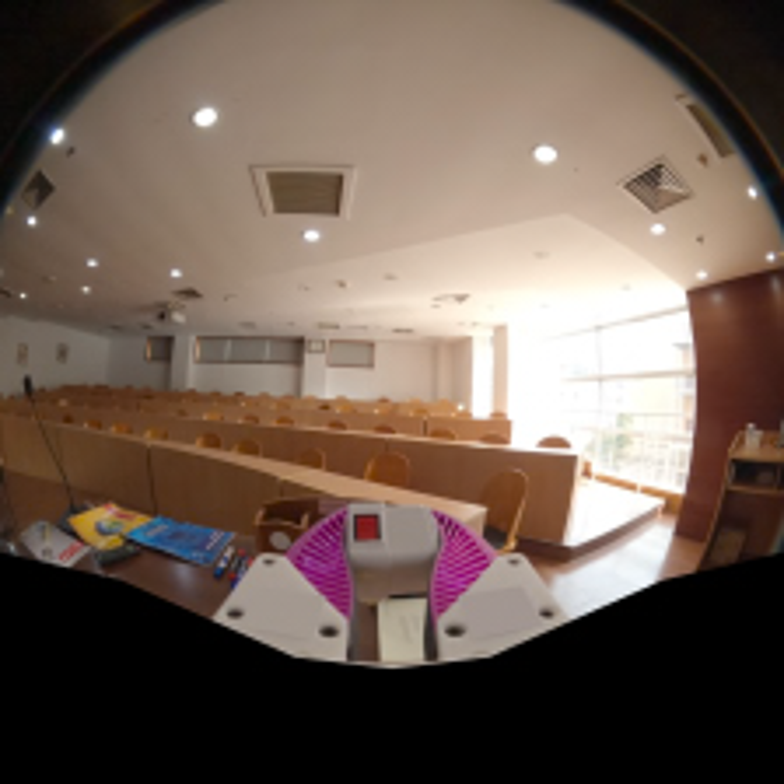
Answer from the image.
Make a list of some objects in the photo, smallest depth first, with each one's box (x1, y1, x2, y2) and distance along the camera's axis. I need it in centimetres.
1. blue book: [126, 518, 234, 567], 58.0 cm
2. wooden chair: [480, 469, 528, 553], 196.9 cm
3. wooden chair: [364, 452, 410, 490], 261.0 cm
4. wooden chair: [298, 448, 326, 469], 263.2 cm
5. wooden chair: [231, 438, 262, 455], 291.6 cm

